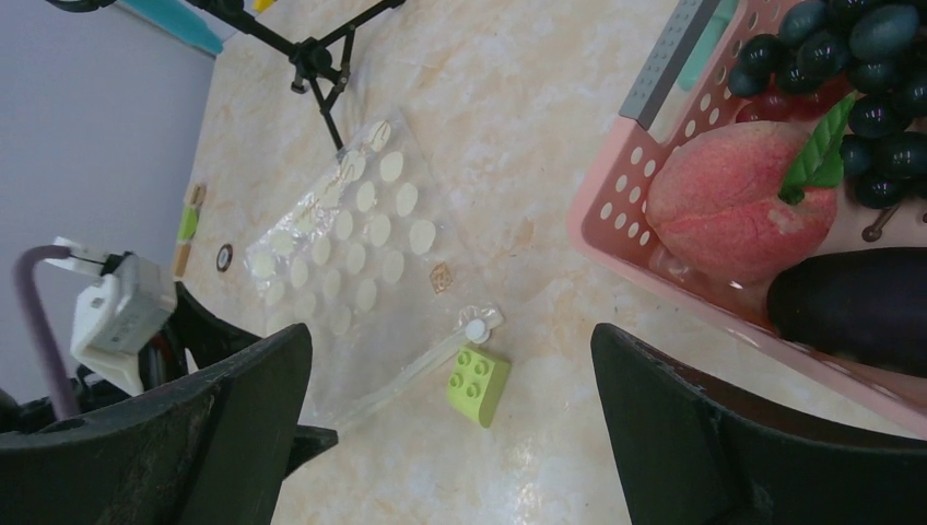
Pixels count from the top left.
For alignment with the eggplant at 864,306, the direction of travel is right.
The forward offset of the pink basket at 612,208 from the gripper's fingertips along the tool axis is 9cm.
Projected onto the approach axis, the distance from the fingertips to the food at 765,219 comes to 6cm.
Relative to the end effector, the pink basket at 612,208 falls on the right.
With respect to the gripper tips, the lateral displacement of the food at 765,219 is 13cm right.
